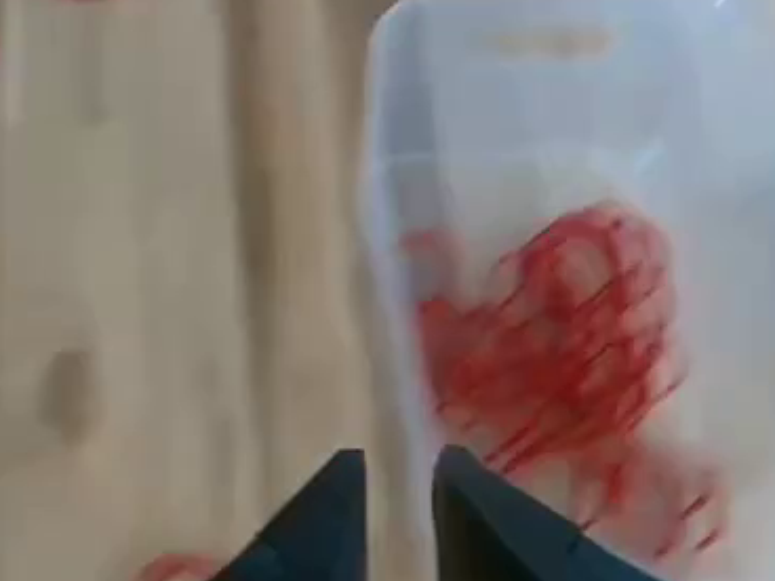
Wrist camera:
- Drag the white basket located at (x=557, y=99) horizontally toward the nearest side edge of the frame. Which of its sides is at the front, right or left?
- right
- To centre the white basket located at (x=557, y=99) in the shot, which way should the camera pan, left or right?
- right
